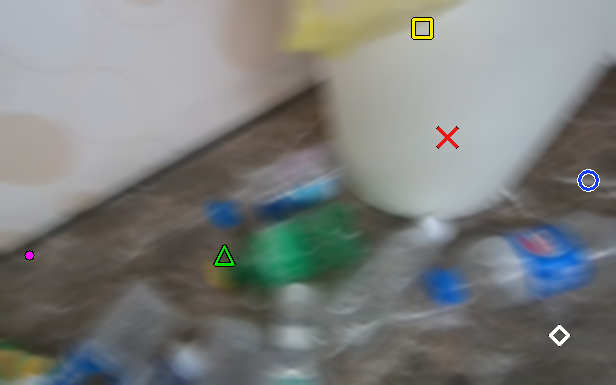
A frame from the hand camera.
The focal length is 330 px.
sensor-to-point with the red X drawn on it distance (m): 0.275
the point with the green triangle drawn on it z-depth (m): 0.392
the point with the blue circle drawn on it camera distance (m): 0.395
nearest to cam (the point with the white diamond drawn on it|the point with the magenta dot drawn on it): point with the white diamond drawn on it
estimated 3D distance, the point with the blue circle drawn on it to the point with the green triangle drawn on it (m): 0.414
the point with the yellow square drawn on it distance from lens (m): 0.204
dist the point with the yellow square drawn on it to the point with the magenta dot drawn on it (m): 0.530
